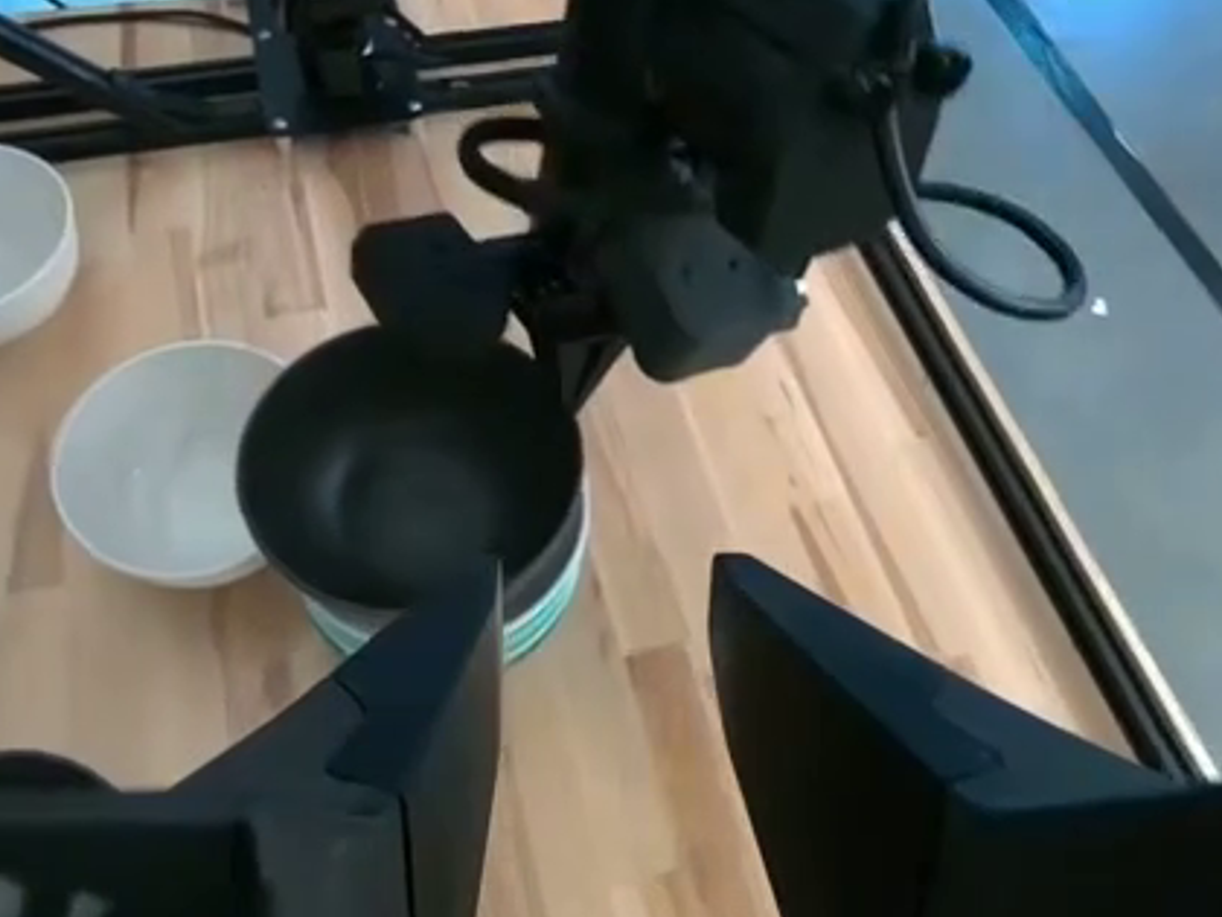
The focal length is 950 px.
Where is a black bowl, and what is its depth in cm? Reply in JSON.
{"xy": [408, 455], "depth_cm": 46.8}
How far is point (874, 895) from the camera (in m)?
0.07
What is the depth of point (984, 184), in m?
2.03
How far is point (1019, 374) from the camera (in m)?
1.78
